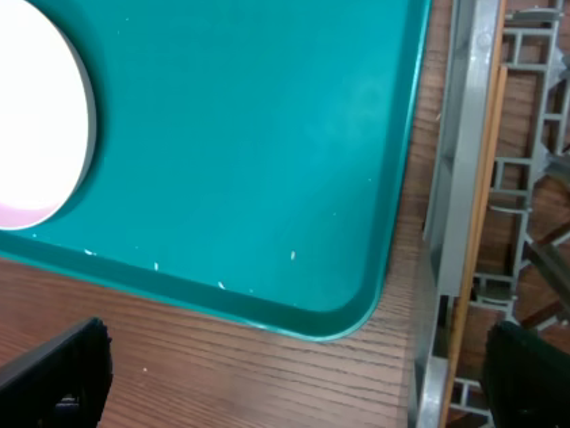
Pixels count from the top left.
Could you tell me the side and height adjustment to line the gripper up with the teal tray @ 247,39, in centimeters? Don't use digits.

Left by three centimetres, up by four centimetres

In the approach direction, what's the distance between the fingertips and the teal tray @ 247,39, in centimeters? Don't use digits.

Twenty-four centimetres

